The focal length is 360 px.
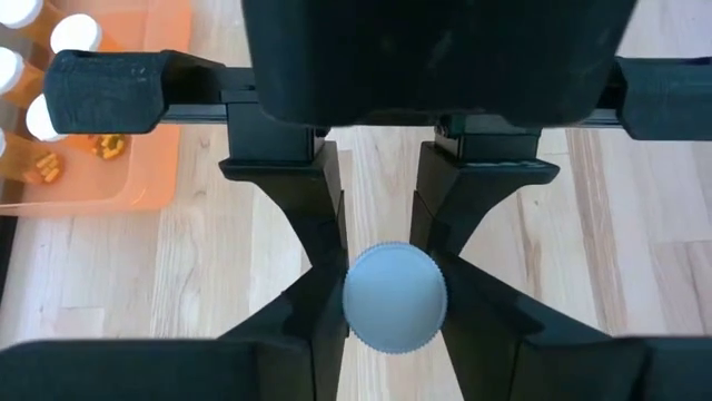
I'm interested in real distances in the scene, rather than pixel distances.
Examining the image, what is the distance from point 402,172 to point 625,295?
0.199m

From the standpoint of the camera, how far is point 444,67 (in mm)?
43

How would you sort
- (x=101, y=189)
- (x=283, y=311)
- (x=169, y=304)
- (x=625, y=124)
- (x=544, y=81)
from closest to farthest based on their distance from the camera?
(x=544, y=81) → (x=283, y=311) → (x=625, y=124) → (x=169, y=304) → (x=101, y=189)

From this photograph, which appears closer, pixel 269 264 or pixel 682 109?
pixel 682 109

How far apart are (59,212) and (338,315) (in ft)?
1.191

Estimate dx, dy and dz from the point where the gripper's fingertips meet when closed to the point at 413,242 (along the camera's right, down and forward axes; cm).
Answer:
(1.1, -0.4, 3.2)

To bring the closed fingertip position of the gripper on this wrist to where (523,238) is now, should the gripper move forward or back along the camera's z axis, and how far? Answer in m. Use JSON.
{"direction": "forward", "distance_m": 0.184}

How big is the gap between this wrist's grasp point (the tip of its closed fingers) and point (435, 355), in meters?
0.207

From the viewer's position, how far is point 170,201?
0.345 meters

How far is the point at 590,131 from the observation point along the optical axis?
1.001 ft

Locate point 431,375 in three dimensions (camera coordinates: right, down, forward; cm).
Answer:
(5.6, 13.4, 28.0)

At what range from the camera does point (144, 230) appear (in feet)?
1.124

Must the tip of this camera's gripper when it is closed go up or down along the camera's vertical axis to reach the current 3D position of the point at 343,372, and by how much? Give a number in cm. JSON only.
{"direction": "down", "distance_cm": 11.7}

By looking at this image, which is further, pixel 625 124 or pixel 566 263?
pixel 566 263

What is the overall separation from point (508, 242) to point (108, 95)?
28.3 cm

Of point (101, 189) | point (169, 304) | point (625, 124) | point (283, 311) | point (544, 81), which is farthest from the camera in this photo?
point (101, 189)

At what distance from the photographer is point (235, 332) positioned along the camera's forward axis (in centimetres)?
6.2

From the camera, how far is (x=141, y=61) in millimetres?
87

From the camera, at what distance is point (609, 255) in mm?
281

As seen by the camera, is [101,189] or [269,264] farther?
[101,189]

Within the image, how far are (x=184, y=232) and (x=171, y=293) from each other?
0.056 meters

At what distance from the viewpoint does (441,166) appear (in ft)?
0.375

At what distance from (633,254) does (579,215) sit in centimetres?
4.8

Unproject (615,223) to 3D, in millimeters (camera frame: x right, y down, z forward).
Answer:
(206, 16, 286)

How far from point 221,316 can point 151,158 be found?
0.150m

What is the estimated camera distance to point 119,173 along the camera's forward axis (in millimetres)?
359

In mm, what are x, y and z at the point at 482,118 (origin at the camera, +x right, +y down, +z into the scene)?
(35, -24, 102)
